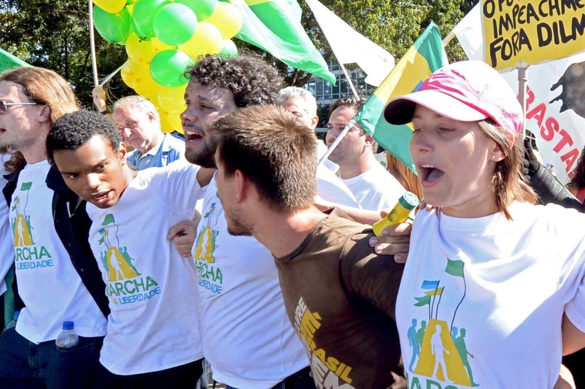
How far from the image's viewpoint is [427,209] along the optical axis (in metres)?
1.99

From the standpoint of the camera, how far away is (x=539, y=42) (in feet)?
12.8

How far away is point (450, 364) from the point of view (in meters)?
1.65

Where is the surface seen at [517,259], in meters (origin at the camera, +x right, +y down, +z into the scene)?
(0.55, 0.16, 1.65)

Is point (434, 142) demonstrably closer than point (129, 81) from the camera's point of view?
Yes

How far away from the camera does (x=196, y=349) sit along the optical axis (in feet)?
10.0

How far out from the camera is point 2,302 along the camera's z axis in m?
3.86

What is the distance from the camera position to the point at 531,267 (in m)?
1.63

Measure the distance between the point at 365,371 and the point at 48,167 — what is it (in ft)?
6.99

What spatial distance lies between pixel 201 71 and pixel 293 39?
8.61ft

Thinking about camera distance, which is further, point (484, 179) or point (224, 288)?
point (224, 288)

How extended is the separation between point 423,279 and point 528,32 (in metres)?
2.72

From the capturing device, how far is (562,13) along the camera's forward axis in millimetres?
3760

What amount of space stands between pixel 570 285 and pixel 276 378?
4.06 ft

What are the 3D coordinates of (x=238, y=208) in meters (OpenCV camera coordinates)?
(-0.17, 0.05, 2.33)

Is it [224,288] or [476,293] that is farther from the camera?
[224,288]

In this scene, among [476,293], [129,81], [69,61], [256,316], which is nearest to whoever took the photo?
[476,293]

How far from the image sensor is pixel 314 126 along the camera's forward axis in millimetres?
4135

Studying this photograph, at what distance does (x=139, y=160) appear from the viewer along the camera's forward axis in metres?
5.52

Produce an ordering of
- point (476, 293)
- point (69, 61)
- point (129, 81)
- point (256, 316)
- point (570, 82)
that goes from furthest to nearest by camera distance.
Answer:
point (69, 61)
point (129, 81)
point (570, 82)
point (256, 316)
point (476, 293)

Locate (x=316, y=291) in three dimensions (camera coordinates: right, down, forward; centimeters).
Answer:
(8, 29, 210)

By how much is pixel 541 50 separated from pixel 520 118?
226 cm

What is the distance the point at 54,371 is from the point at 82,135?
106cm
